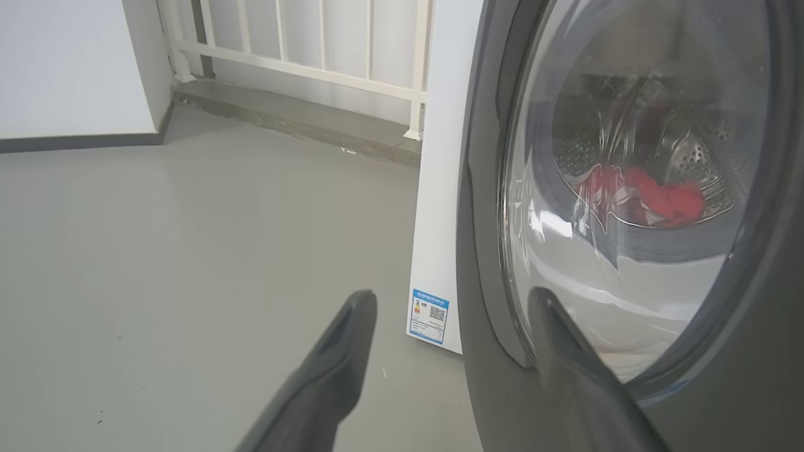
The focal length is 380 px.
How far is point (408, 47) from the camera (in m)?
1.223
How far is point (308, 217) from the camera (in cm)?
106.6
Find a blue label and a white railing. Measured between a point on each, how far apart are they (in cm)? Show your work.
Blue label: pixel (429, 317), depth ~ 68.6 cm
White railing: pixel (323, 27), depth ~ 126.5 cm
Offset in the image plane ~ 93.5 cm
Depth offset = 126.5 - 68.6 = 57.9 cm
Distance = sqrt(offset in the image plane**2 + depth offset**2) = sqrt(93.5**2 + 57.9**2) = 110.0 cm
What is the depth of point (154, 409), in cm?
57.4
